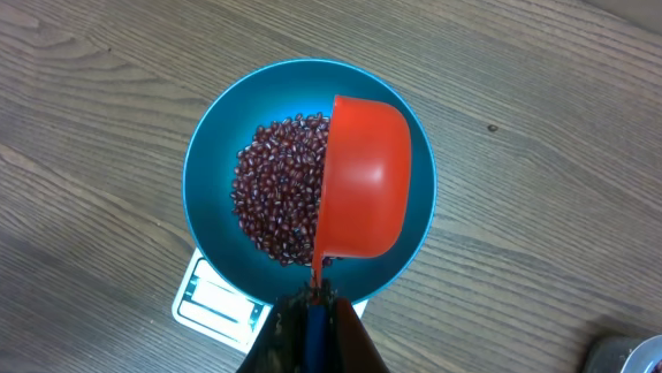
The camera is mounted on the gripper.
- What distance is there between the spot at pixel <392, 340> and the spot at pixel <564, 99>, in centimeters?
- around 27.9cm
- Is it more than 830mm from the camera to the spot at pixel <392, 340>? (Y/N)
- N
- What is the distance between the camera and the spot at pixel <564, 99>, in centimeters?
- around 35.7cm
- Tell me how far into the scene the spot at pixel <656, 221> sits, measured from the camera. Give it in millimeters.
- around 349mm
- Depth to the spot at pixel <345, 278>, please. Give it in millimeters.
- around 279mm
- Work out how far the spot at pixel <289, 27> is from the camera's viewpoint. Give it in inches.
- around 14.1in
